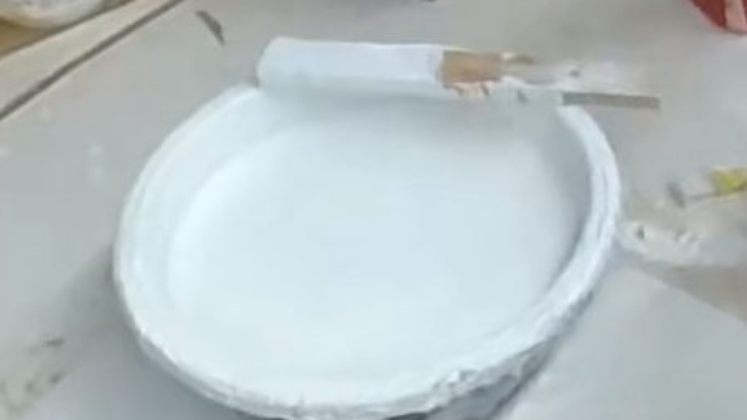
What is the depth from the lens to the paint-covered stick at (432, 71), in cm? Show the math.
Opposite edges: (255, 74), (654, 94)
Real size across the line of sight: about 19.9 cm
Apparent size = sqrt((654 - 255)^2 + (94 - 74)^2) = 400 px
Focal length: about 1200 px
Distance = focal length * real size / apparent size = 1200 * 19.9 / 400 = 59.7 cm
